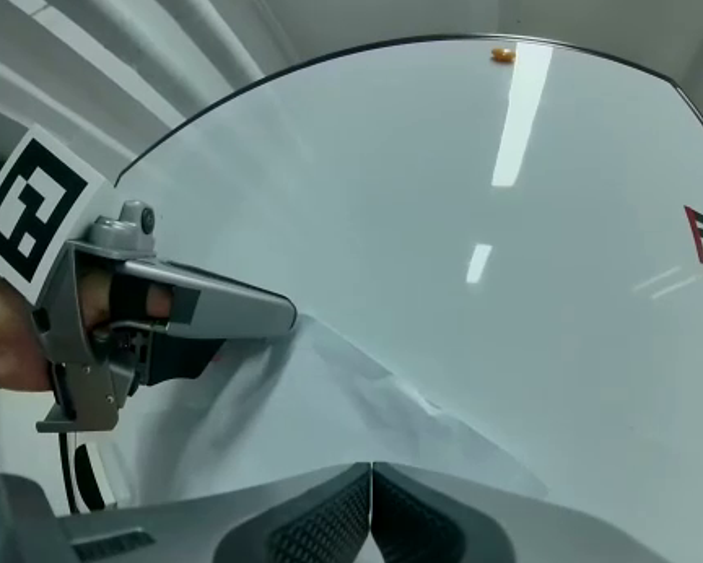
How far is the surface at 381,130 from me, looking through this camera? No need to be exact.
Approximately 23 cm.

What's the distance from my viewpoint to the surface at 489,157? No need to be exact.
Looks like 18 cm.

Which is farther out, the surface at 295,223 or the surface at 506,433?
The surface at 295,223 is more distant.

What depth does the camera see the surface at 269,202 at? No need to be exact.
Looks like 24 cm.

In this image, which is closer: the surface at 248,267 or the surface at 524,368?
The surface at 524,368 is closest.

